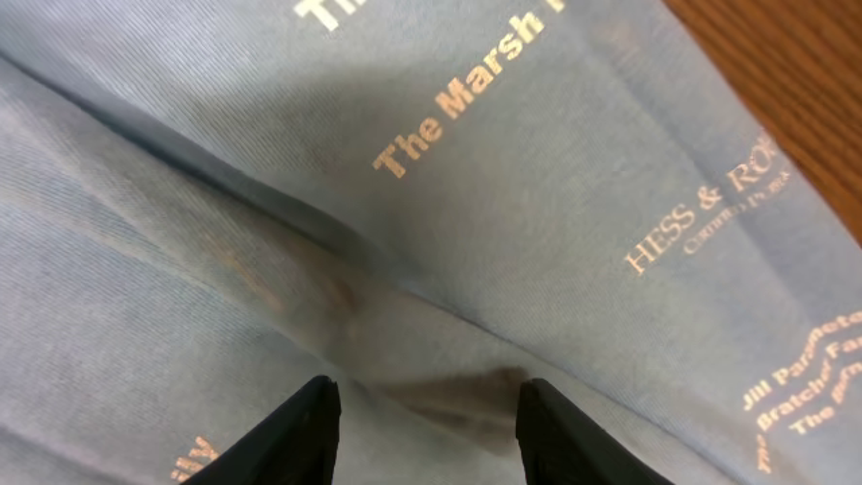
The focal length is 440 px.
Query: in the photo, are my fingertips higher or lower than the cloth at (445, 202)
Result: lower
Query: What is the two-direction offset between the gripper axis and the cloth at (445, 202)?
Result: 0.4 centimetres right, 3.5 centimetres up
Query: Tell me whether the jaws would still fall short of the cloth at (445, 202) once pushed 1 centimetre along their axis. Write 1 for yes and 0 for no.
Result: 1
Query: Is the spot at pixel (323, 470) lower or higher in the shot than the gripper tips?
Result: lower
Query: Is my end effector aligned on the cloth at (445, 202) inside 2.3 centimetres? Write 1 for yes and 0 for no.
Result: 0
